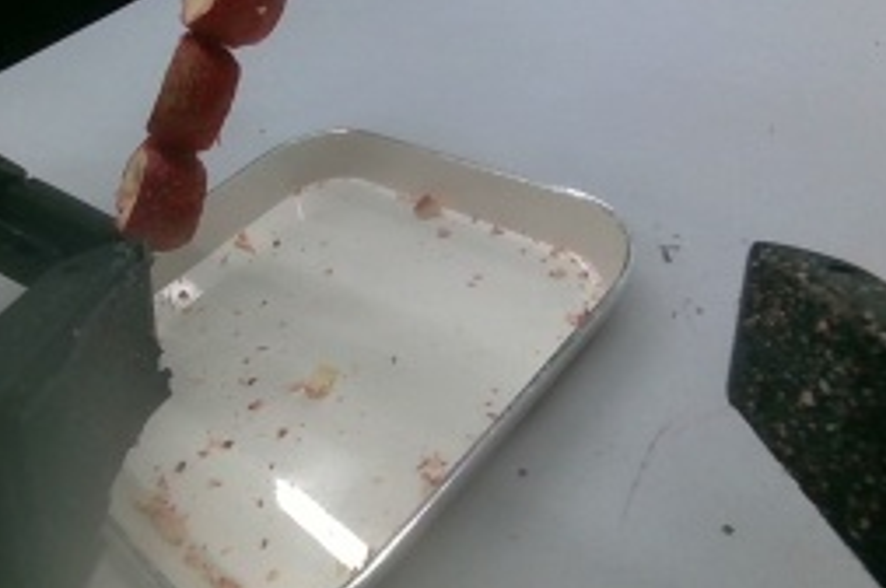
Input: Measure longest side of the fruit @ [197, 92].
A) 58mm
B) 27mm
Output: B) 27mm
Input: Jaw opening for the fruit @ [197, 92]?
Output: 18mm
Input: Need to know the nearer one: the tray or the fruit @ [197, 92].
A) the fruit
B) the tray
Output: A) the fruit
